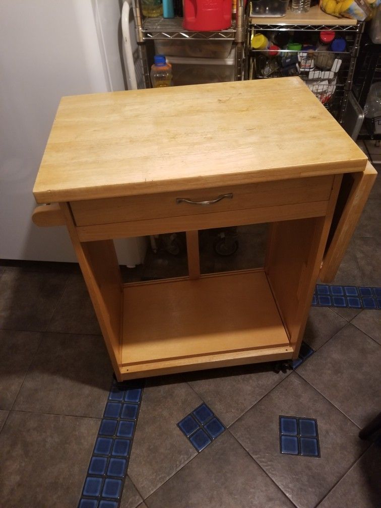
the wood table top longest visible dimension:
65.0cm
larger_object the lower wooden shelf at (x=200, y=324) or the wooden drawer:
the wooden drawer
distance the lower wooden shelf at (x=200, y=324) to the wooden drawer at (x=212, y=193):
55.5cm
